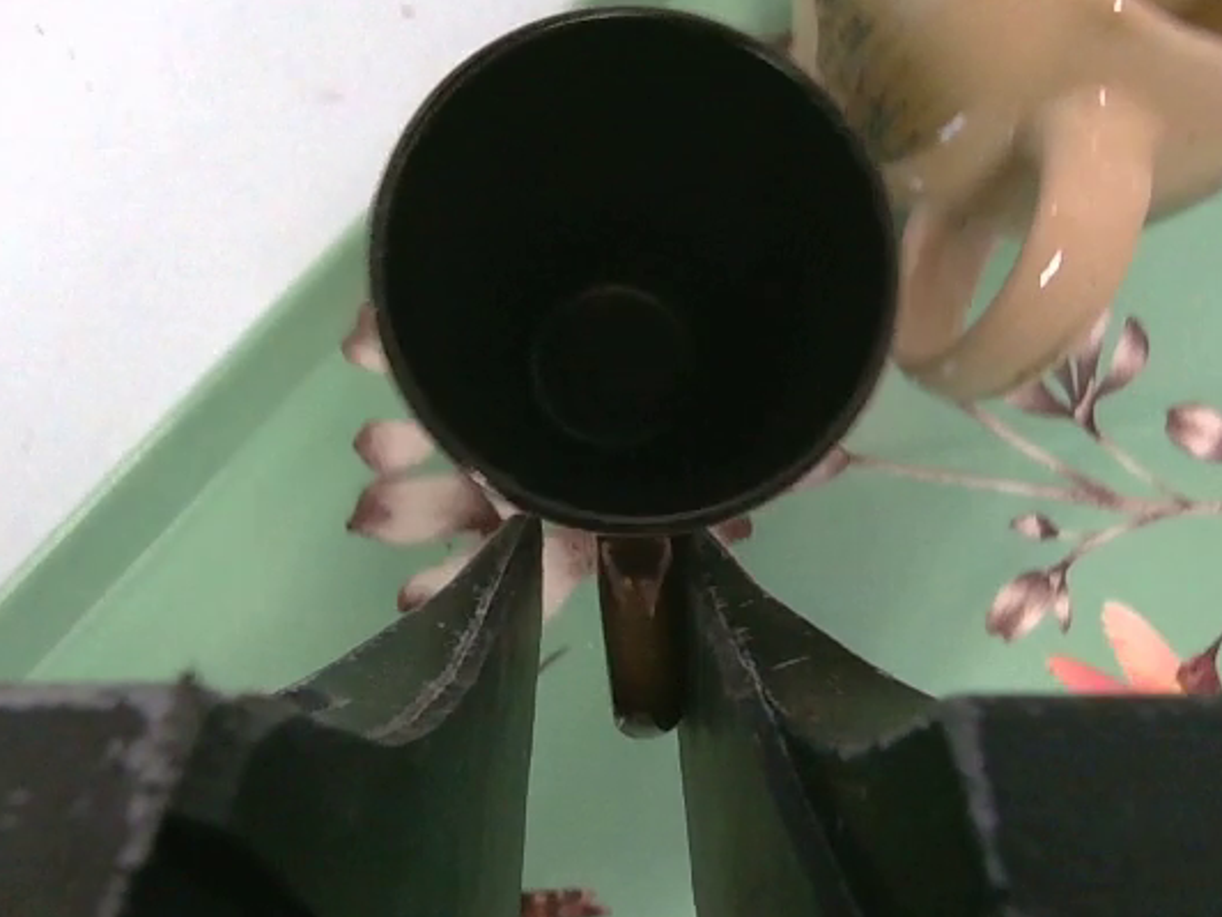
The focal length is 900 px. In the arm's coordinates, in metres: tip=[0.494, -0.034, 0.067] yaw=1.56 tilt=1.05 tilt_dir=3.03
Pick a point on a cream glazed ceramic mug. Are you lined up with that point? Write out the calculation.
Cream glazed ceramic mug: at (1062, 58)
Going straight down, the gripper lands at: (602, 535)
Error right in the picture ≈ 0.062 m
Error up in the picture ≈ 0.069 m
Picture right, in the arm's axes = (cos(yaw), sin(yaw)) = (cos(1.56), sin(1.56)) = (0.011, 1.000)
Picture up, in the arm's axes = (-sin(yaw), cos(yaw)) = (-1.000, 0.011)
Move = error right * picture right + error up * picture up = 0.062 * (0.011, 1.000) + 0.069 * (-1.000, 0.011) = (-0.068, 0.063) m
Target = tip + move = (0.494, -0.034) + (-0.068, 0.063) = (0.426, 0.029) m
Length of the move = sqrt((-0.068)^2 + 0.063^2) = 0.093 m
Lined up (within 0.02 m)? 0.093 >= 0.02, so no
